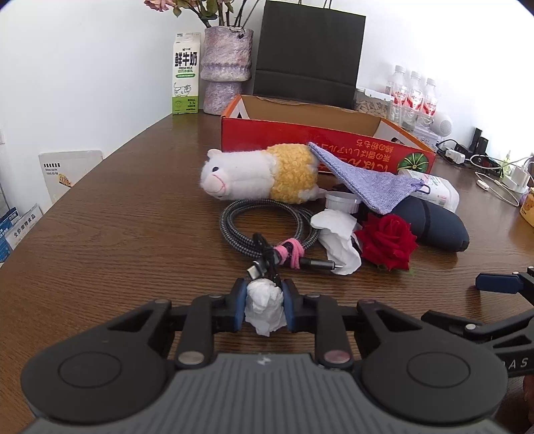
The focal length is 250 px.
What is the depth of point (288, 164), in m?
0.22
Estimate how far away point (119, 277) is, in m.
0.17
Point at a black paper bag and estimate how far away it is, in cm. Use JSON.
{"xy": [309, 50], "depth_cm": 49.3}
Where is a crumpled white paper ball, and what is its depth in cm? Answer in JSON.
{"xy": [265, 309], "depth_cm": 12.8}
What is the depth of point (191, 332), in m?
0.07
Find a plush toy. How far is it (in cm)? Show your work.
Pixel: (260, 174)
Opposite edges: (200, 173), (317, 173)
Apparent size = 317 - 200 = 117 px
Physical size ~ 11.4 cm
Distance from the camera = focal length * physical size / apparent size = 250 * 11.4 / 117 = 24.4 cm
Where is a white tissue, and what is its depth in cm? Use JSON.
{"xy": [337, 237], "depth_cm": 20.2}
